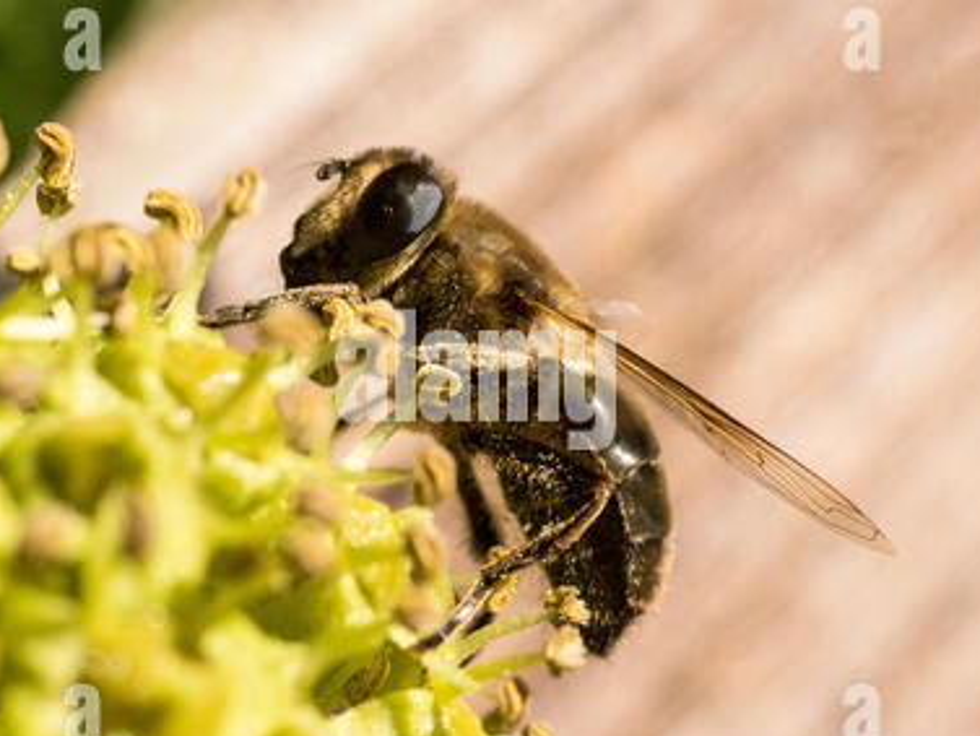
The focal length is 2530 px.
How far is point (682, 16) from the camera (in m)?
0.075
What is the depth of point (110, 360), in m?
0.047
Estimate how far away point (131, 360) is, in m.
0.047
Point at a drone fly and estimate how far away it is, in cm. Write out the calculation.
Position in the image: (534, 456)
Endpoints: (321, 170), (877, 550)
Size in the image = √((877 - 321)² + (550 - 170)²) = 673 px
Actual size ≈ 1.6 cm
Depth = focal length · actual size / size in the image = 2530 · 1.6 / 673 = 6.0 cm
